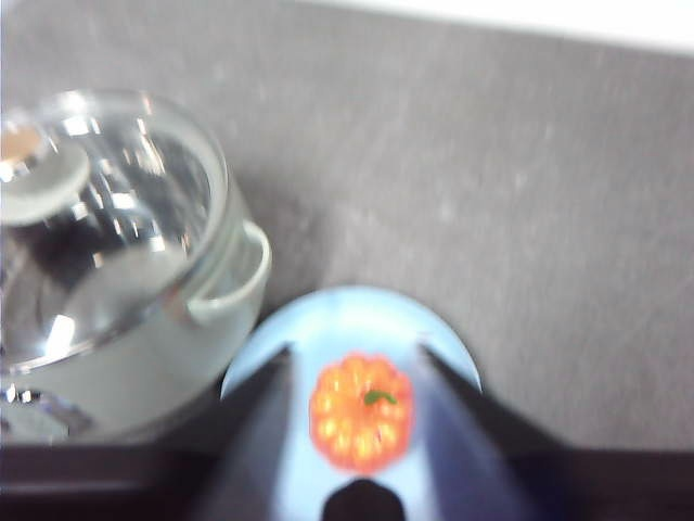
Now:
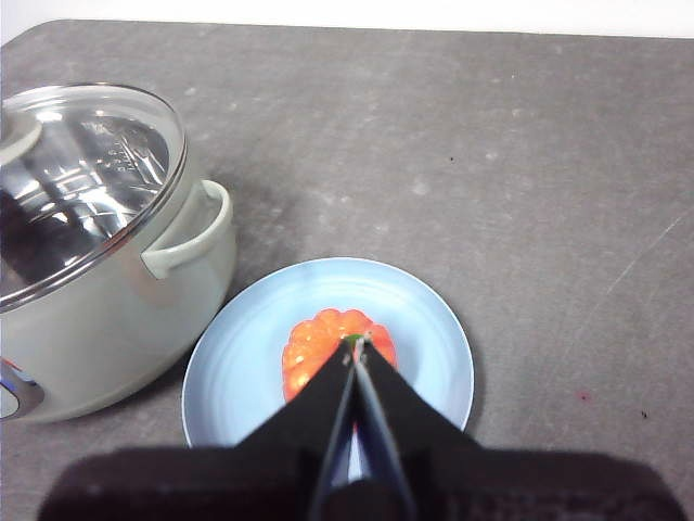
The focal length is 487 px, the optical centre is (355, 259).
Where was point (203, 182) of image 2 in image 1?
[244, 225]
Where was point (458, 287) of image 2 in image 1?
[477, 324]
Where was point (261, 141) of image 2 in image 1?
[290, 141]
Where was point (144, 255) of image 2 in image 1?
[192, 308]
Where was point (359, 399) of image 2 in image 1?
on the gripper
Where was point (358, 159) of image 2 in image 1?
[386, 171]
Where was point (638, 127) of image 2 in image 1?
[669, 162]
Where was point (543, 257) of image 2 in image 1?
[562, 301]
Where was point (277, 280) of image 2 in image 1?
[304, 306]
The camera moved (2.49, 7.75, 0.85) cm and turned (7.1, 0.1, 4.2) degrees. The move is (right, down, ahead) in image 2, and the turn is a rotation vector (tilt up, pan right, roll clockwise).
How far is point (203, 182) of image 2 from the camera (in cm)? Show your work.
Same point in image 1: (244, 225)
Lens distortion: small
Without the rotation = (244, 225) rotated by (-7.1, -0.1, -4.2) degrees = (243, 294)
Disparity in y = 294 - 182 = 112 px
Pixels from centre = 294 - 259 = 35 px
Depth = (focal length · move down - pixels from centre · move ahead) / disparity = (487 · 7.75 - 35 · 0.85) / 112 = (3774.25 - 29.75) / 112 = 3744.5 / 112 = 33.4 cm
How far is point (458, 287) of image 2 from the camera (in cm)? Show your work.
Same point in image 1: (477, 324)
Lens distortion: small
Without the rotation = (477, 324) rotated by (-7.1, -0.1, -4.2) degrees = (486, 377)
Disparity in y = 377 - 287 = 90 px
Pixels from centre = 377 - 259 = 118 px
Depth = (focal length · move down - pixels from centre · move ahead) / disparity = (487 · 7.75 - 118 · 0.85) / 90 = (3774.25 - 100.3) / 90 = 3673.95 / 90 = 40.8 cm
